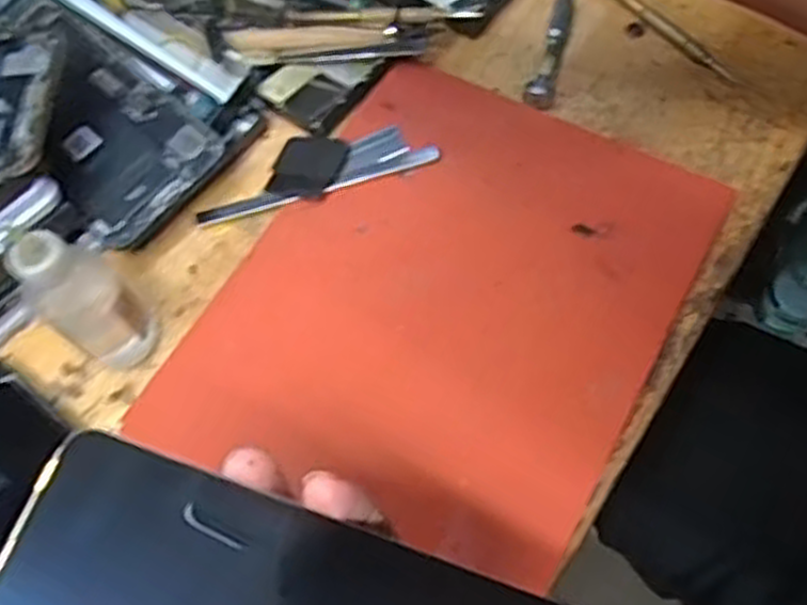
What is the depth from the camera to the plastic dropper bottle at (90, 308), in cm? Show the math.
Edges: (11, 243), (153, 351)
True span across the line of sight ≈ 7.6 cm
Apparent span = √((153 - 11)² + (351 - 243)²) = 178 px
Focal length ≈ 830 px
Depth = focal length · true span / apparent span = 830 · 7.6 / 178 = 35.4 cm
